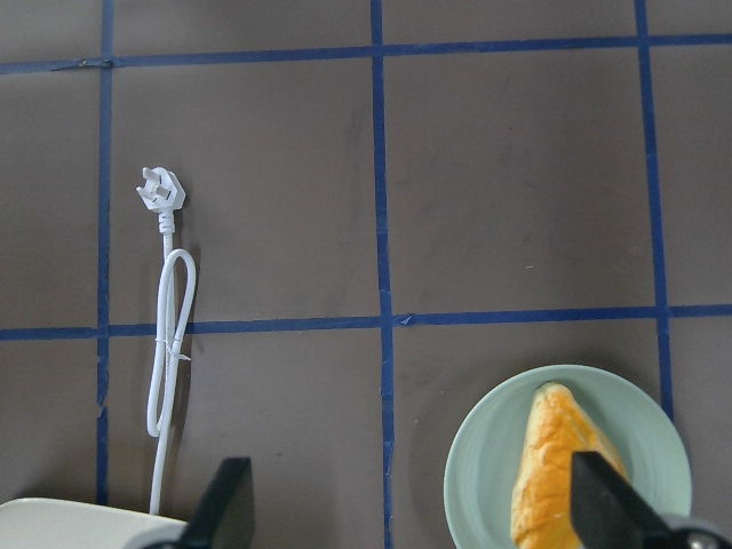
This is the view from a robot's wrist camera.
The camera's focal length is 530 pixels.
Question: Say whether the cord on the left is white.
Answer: Yes, the cord on the left is white.

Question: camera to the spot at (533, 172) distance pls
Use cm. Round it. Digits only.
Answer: 46

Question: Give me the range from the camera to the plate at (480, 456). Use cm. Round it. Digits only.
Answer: 44

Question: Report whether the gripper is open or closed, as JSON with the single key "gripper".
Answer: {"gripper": "open"}

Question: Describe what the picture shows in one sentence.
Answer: A white cable with a plug and a pale green plate holding a golden-brown pastry-like item lie on a brown surface marked with a grid of blue tape, with dark gripper fingers at the bottom edge.

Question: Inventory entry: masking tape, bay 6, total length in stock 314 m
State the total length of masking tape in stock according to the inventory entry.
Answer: The total length of masking tape in stock is 314 m.

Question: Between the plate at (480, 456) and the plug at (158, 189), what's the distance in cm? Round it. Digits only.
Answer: 35

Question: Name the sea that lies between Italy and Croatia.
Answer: The Adriatic Sea

